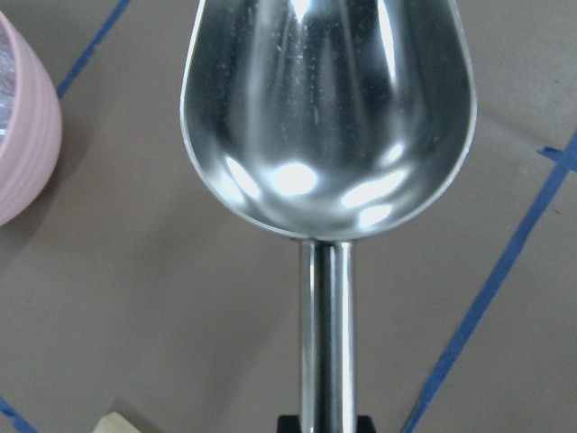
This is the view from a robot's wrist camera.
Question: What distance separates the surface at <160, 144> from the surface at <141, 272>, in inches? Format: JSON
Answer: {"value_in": 4.3}

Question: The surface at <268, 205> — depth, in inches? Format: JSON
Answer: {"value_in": 5.9}

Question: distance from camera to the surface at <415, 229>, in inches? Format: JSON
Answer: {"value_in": 12.2}

